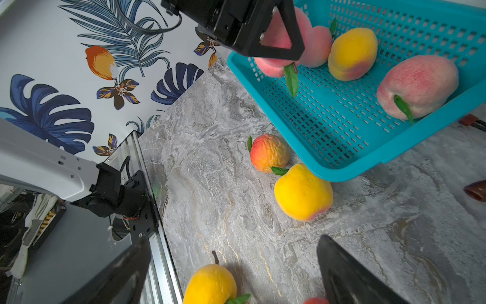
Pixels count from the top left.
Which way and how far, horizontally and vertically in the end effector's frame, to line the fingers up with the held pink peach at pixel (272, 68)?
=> Right 46 mm and up 77 mm.
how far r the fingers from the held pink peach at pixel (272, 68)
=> 199 mm.
